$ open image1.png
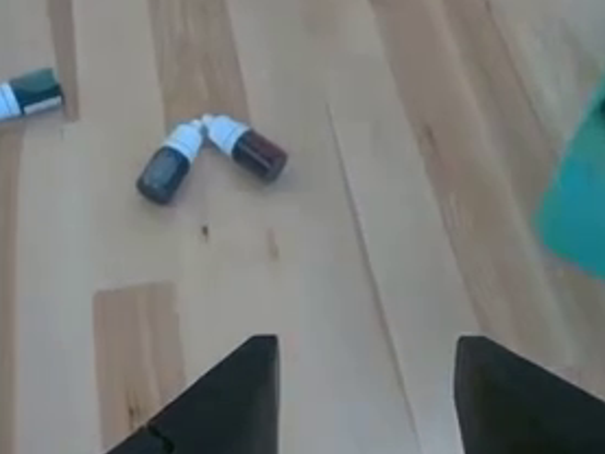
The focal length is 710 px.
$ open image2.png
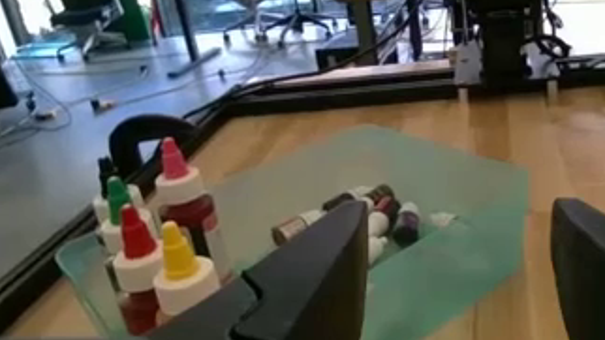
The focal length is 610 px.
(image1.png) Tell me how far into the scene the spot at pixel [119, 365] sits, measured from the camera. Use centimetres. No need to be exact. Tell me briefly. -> The depth is 31 centimeters.
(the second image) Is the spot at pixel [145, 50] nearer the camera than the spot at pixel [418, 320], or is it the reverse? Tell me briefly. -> I'd say the spot at pixel [418, 320].
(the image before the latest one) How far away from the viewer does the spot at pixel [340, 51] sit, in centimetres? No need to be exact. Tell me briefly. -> 42 centimeters, roughly.
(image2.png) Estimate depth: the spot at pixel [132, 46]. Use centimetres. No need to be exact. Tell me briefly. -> The camera is 512 centimeters from the spot at pixel [132, 46].
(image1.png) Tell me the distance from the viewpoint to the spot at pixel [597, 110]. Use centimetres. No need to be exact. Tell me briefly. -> The depth is 42 centimeters.
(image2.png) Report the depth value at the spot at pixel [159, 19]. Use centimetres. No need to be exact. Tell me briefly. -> Looks like 482 centimeters.
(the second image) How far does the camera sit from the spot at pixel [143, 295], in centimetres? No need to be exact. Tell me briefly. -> The camera is 32 centimeters from the spot at pixel [143, 295].
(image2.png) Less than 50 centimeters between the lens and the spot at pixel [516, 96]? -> Nope.
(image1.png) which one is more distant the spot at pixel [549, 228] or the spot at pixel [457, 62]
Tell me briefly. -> It would be the spot at pixel [457, 62].
